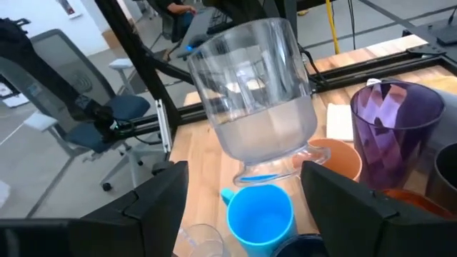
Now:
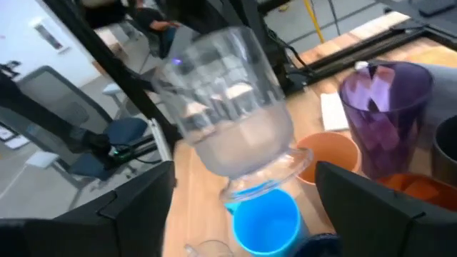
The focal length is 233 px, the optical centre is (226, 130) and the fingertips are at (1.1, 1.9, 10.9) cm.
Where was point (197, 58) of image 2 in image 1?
[233, 43]
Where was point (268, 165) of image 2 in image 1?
[285, 157]
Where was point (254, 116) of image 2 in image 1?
[284, 106]
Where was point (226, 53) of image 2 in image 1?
[263, 42]
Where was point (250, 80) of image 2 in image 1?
[282, 72]
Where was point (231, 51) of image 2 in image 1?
[268, 41]
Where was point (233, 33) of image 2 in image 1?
[274, 23]
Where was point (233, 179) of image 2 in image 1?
[250, 165]
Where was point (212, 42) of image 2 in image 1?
[251, 29]
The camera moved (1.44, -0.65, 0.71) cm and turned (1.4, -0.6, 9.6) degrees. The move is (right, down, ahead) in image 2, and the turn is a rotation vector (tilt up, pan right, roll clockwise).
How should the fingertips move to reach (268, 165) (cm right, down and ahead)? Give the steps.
In image 1: (285, 157)
Lens distortion: small
With the camera's turn undone = (285, 157) rotated by (-1.4, 0.6, -9.6) degrees = (292, 152)
Disparity in x = 292 − 268 = 24 px
Pixels from centre = 292 − 226 = 66 px
Depth = (focal length × move right − pixels from centre × move ahead) / disparity = (233 × 1.44 − 66 × 0.71) / 24 = (335.52 − 46.86) / 24 = 288.66 / 24 = 12.0 cm
Right of the camera = (x − centre x) × depth / focal length = (268 − 226) × 12.0 / 233 = 2.2 cm
Down from the camera = (y − centre y) × depth / focal length = (165 − 130) × 12.0 / 233 = 1.8 cm
Offset = (right, down, depth) − fingertips = (2.2, 1.8, 12.0) − (1.1, 1.9, 10.9) = (1.1, -0.1, 1.1) cm
Would the fingertips close on that exact spot? maybe
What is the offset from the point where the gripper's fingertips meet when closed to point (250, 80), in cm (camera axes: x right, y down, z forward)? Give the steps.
In image 1: (282, 72)
Lens distortion: small
With the camera's turn undone = (282, 72) rotated by (-1.4, 0.6, -9.6) degrees = (274, 69)
Disparity in x = 274 − 250 = 24 px
Pixels from centre = 274 − 226 = 48 px
Depth = (focal length × move right − pixels from centre × move ahead) / disparity = (233 × 1.44 − 48 × 0.71) / 24 = (335.52 − 34.08) / 24 = 301.44 / 24 = 12.6 cm
Right of the camera = (x − centre x) × depth / focal length = (250 − 226) × 12.6 / 233 = 1.3 cm
Down from the camera = (y − centre y) × depth / focal length = (80 − 130) × 12.6 / 233 = -2.7 cm
Offset = (right, down, depth) − fingertips = (1.3, -2.7, 12.6) − (1.1, 1.9, 10.9) = (0.2, -4.6, 1.7) cm
Would the fingertips close on that exact spot? no
